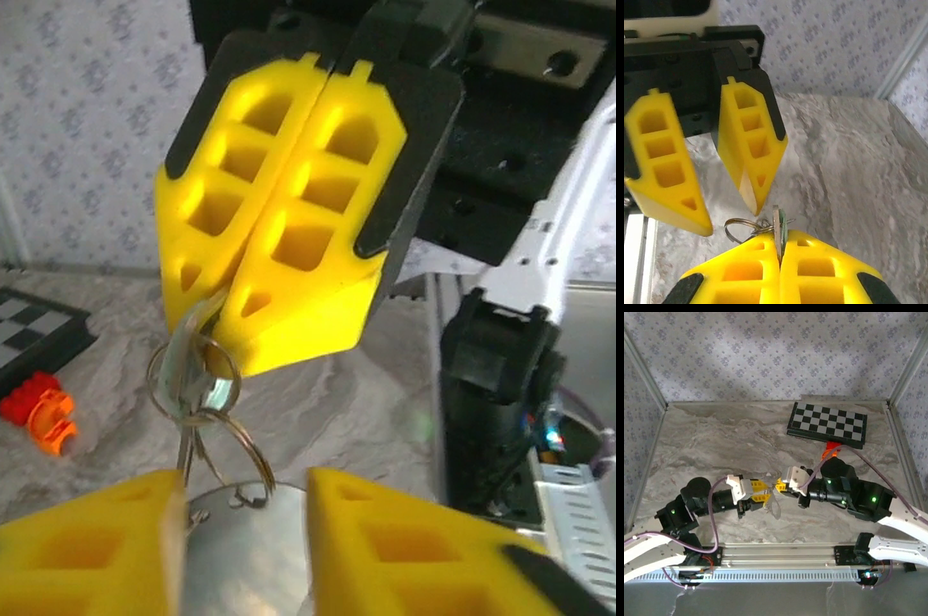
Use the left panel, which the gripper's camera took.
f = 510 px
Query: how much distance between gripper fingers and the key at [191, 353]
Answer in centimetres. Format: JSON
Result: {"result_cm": 2.9}
